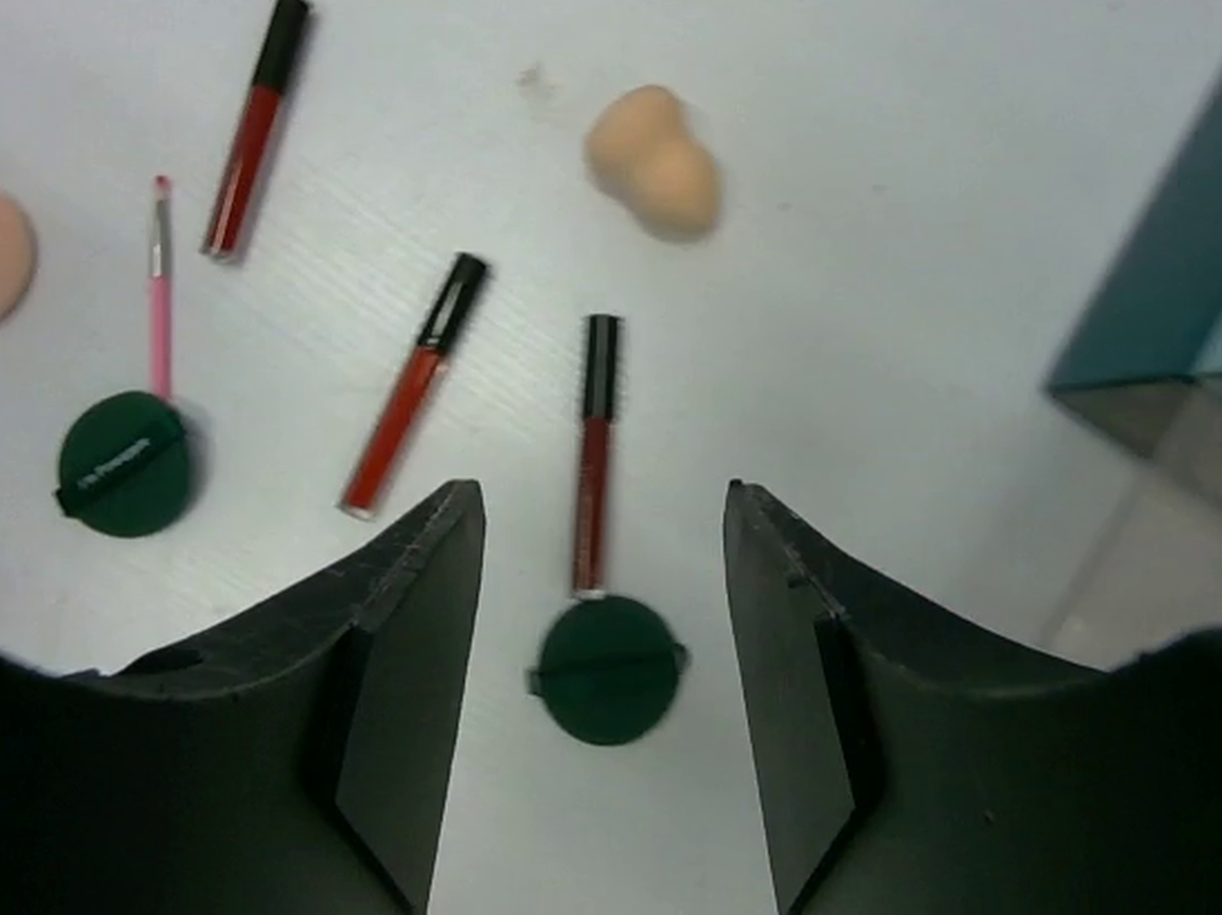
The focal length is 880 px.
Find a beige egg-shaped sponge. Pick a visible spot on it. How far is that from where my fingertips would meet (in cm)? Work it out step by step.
Where the fingertips would meet: pixel (600, 500), depth ≈ 14.9 cm
Beige egg-shaped sponge: pixel (653, 163), depth ≈ 30.6 cm
Ahead = object depth - fingertip depth = 30.6 - 14.9 = 15.7 cm
Right of the fingertips ≈ 1.9 cm
Down from the fingertips ≈ -9.5 cm
Total distance = sqrt(ahead^2 + right^2 + down^2) = sqrt(15.7^2 + 1.9^2 + (-9.5)^2) = 18.4 cm
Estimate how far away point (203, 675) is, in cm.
6.8
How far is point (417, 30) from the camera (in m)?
0.336
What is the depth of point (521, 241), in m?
0.332
